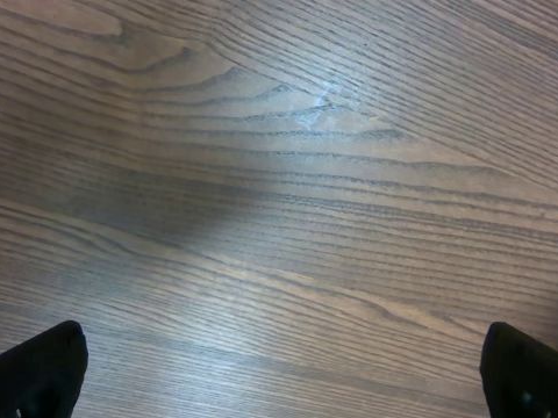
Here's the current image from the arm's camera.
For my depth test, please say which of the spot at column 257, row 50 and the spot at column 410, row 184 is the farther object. the spot at column 410, row 184
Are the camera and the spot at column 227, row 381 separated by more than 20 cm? yes
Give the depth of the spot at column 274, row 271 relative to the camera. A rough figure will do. ~27 cm
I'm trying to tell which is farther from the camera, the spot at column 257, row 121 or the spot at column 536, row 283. the spot at column 536, row 283
